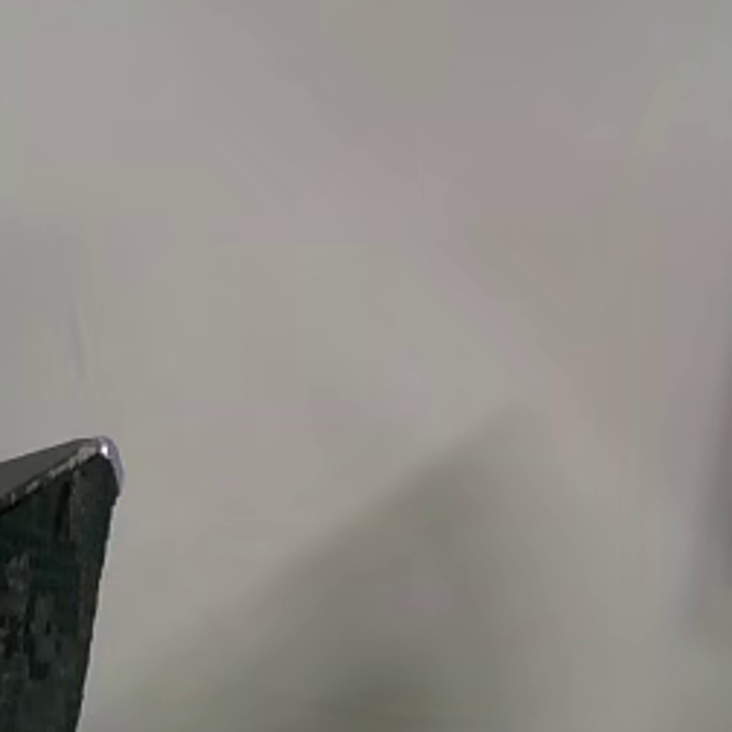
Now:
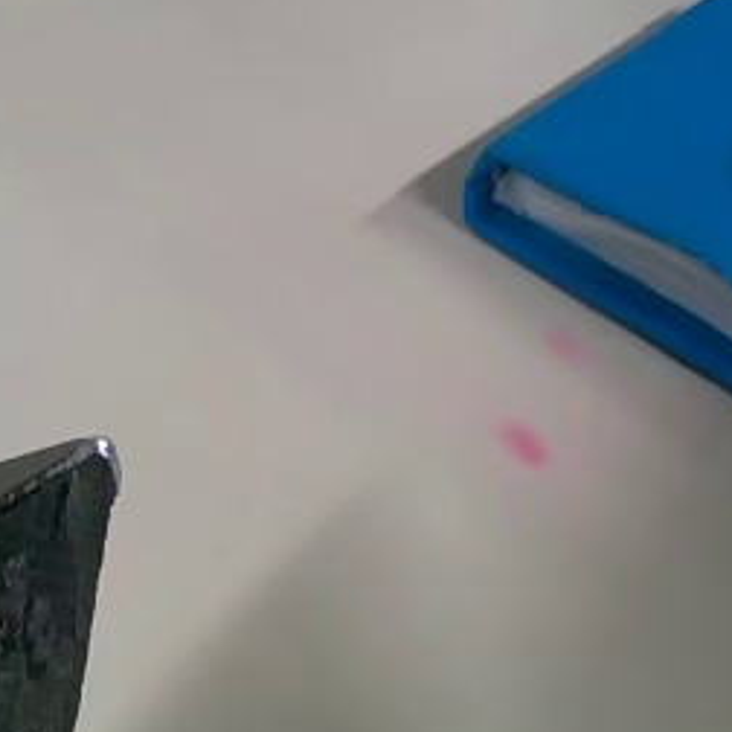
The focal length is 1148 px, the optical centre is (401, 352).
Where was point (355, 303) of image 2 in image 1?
[654, 318]
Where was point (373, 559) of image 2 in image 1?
[655, 612]
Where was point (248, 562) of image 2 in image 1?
[523, 597]
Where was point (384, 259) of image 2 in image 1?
[687, 271]
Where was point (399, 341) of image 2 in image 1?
[698, 365]
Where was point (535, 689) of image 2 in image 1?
out of view
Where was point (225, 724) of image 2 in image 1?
out of view
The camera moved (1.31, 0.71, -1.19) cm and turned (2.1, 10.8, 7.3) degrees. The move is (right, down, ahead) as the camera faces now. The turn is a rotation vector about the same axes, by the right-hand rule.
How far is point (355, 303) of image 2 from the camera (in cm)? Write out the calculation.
In image 1: (654, 318)
Lens distortion: small
Corrected for the turn = (654, 318) rotated by (-2.1, -10.8, -7.3) degrees = (431, 343)
Disparity in x = 431 - 355 = 76 px
Pixels from centre = 431 - 401 = 30 px
Depth = (focal length * move right - pixels from centre * move ahead) / disparity = (1148 * 1.31 - 30 * (-1.19)) / 76 = (1503.88 - (-35.7)) / 76 = 1539.58 / 76 = 20.3 cm
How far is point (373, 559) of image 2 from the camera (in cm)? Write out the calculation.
In image 1: (655, 612)
Lens distortion: small
Corrected for the turn = (655, 612) rotated by (-2.1, -10.8, -7.3) degrees = (469, 629)
Disparity in x = 469 - 373 = 96 px
Pixels from centre = 469 - 401 = 68 px
Depth = (focal length * move right - pixels from centre * move ahead) / disparity = (1148 * 1.31 - 68 * (-1.19)) / 96 = (1503.88 - (-80.92)) / 96 = 1584.8 / 96 = 16.5 cm
